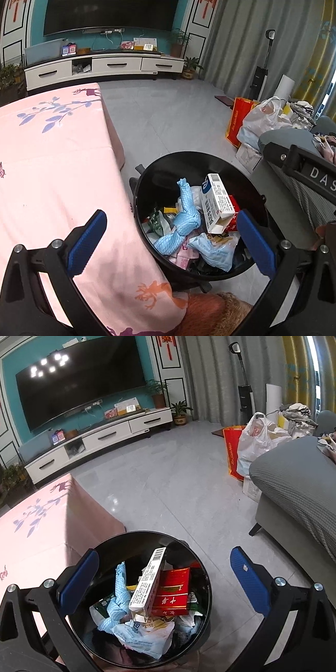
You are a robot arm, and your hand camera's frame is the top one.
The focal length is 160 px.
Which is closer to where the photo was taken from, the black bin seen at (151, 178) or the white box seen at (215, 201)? The white box
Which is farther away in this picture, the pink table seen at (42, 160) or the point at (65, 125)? The point at (65, 125)
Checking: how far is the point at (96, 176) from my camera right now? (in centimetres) Around 22.4 centimetres
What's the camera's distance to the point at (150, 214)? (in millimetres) Around 282 millimetres
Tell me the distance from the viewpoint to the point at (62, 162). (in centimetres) Around 22.6 centimetres
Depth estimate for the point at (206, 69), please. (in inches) Around 87.2 inches
